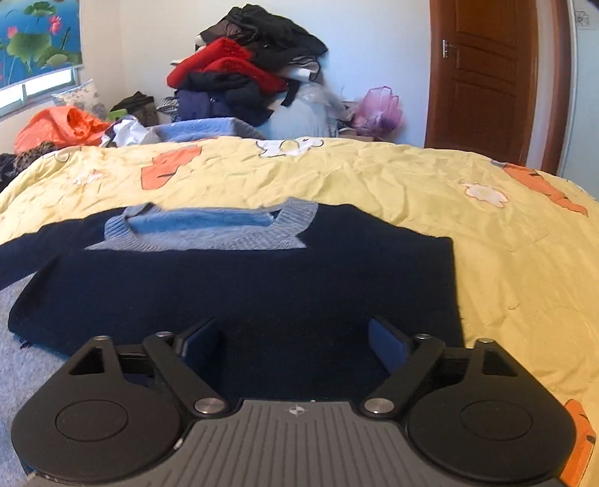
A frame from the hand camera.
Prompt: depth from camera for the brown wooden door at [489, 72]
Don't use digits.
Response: one thousand four hundred sixty-one millimetres

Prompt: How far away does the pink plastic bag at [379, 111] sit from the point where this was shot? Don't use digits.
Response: one thousand six hundred eight millimetres

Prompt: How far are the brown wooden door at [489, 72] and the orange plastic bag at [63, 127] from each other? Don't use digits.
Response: two thousand four hundred ten millimetres

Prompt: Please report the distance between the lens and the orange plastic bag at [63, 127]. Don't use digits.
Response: five hundred ninety-six millimetres

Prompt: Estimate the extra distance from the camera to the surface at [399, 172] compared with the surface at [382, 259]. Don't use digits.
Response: one hundred forty-two millimetres

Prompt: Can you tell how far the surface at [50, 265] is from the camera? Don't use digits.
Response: one hundred seventy-nine millimetres

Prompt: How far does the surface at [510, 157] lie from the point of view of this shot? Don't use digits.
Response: one thousand seven hundred thirty-nine millimetres

